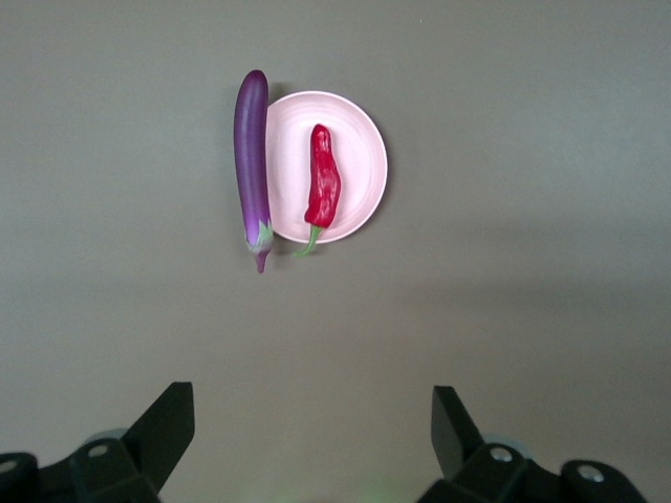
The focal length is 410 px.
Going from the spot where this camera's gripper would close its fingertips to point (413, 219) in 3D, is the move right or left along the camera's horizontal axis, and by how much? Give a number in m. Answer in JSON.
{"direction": "right", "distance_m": 0.114}

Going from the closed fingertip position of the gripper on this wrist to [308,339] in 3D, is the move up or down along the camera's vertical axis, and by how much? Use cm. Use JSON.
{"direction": "down", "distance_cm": 6.2}

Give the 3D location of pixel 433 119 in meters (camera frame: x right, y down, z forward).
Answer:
(0.126, -0.180, 0.537)

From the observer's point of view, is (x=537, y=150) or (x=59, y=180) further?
(x=59, y=180)

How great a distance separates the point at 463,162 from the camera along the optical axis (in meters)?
0.544

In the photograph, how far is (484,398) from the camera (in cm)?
60.0

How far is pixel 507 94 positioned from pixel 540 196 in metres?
0.140

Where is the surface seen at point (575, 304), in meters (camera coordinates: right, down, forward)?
(0.331, 0.068, 0.565)

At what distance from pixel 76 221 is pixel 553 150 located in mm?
686

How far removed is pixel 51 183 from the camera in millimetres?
597

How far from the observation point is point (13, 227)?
0.614 m

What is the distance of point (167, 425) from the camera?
0.128 metres

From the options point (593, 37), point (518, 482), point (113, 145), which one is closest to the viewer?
point (518, 482)

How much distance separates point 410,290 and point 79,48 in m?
0.572

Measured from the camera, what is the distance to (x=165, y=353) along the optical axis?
63.2 cm

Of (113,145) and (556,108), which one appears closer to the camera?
(556,108)

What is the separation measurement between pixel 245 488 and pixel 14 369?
427 mm

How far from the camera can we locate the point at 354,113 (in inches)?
20.90

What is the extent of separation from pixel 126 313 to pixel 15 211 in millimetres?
225

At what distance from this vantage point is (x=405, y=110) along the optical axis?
538 millimetres

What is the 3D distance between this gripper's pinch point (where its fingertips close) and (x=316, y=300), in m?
0.433

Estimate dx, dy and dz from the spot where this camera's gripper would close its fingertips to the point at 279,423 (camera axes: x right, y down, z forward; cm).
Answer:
(-8.3, 20.2, 47.2)

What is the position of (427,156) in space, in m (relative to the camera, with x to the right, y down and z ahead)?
(0.119, -0.134, 0.547)

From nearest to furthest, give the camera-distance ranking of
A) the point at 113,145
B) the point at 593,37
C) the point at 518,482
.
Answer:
the point at 518,482 → the point at 593,37 → the point at 113,145

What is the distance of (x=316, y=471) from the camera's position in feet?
2.117

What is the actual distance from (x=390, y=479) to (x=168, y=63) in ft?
2.288

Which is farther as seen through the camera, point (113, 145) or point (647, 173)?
point (113, 145)
